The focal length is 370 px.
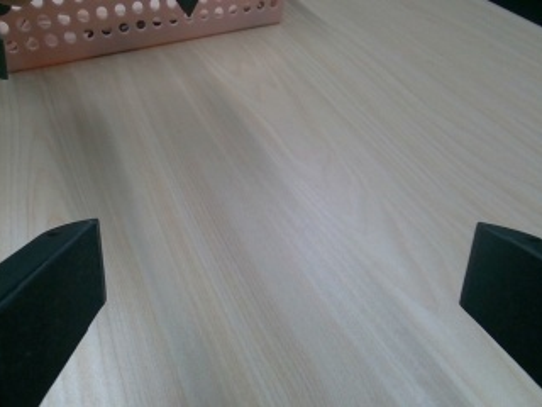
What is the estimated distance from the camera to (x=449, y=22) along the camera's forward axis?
431 mm

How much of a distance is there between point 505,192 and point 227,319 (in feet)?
0.676

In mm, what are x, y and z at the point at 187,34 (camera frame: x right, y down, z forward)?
(-81, -162, 348)

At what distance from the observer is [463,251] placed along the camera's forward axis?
8.80 inches

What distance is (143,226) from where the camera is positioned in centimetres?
21.2

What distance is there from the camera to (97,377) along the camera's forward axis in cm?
15.8

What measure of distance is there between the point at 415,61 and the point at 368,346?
292 millimetres

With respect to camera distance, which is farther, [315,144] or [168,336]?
[315,144]

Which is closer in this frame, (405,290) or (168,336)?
(168,336)

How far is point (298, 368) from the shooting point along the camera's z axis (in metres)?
0.171

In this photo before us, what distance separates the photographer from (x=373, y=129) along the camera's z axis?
11.44 inches

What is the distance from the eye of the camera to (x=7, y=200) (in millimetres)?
212

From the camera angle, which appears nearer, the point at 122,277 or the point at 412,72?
the point at 122,277

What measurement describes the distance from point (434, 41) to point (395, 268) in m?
0.295

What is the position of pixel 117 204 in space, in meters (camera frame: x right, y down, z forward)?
(-0.094, 0.001, 0.220)

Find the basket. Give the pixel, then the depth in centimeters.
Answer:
(141,29), 32.3 centimeters

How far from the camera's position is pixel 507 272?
3.06 inches

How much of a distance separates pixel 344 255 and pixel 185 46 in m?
0.256
